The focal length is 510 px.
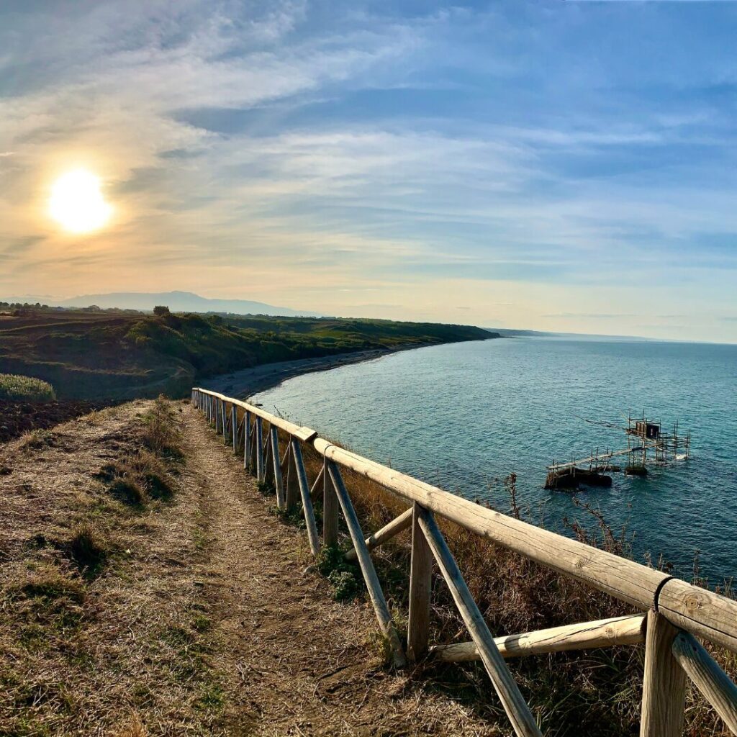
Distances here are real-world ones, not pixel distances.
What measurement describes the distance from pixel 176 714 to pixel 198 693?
285 millimetres

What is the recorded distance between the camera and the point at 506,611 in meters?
4.92

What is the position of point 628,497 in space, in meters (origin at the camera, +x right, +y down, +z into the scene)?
(14.17, 7.04, 27.84)

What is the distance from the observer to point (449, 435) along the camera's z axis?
37.0 metres

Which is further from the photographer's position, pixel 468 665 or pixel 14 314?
pixel 14 314

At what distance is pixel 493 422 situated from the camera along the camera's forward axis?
43531 mm

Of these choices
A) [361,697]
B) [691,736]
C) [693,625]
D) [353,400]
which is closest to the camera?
[693,625]

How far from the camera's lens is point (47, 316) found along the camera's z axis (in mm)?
70250

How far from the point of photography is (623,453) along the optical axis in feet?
124

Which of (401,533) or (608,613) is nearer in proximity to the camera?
(608,613)

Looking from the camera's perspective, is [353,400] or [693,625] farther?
[353,400]

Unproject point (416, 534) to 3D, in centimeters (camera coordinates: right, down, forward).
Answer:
(42, 146, 451)

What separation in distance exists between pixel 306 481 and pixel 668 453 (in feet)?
125

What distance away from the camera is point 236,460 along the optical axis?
14.1 m

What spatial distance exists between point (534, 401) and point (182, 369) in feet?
127

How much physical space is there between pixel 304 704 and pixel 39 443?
32.9ft

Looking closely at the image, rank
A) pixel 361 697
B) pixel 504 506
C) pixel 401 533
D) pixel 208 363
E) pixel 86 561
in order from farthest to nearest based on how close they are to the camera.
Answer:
1. pixel 208 363
2. pixel 504 506
3. pixel 401 533
4. pixel 86 561
5. pixel 361 697

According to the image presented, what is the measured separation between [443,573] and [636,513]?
24.9 meters

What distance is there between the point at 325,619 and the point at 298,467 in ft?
9.08

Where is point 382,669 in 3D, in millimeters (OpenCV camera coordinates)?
(125, 2691, 4566)

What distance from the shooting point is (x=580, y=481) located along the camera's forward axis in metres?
29.1

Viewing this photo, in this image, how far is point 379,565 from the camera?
6461 mm

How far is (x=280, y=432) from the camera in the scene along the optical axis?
1927 centimetres
